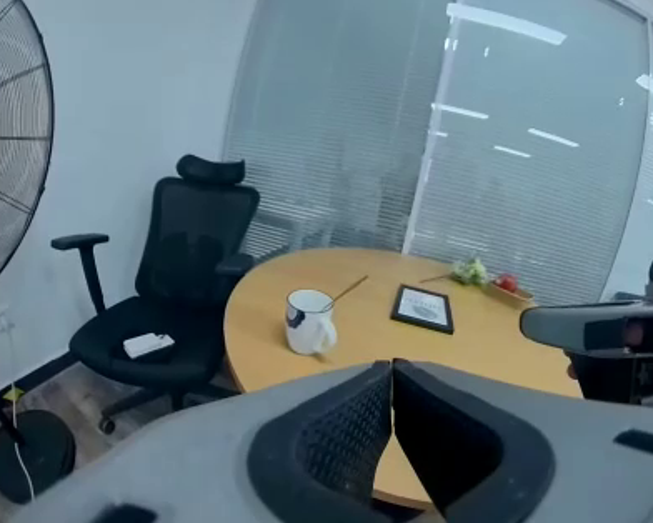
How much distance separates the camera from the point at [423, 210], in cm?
101.3 cm
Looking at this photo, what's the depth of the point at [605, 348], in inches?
3.8 in
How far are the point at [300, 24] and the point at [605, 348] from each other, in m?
1.546 m
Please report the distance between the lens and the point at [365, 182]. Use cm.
108.1 cm
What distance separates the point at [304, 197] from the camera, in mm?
1202 mm
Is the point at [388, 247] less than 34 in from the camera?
No
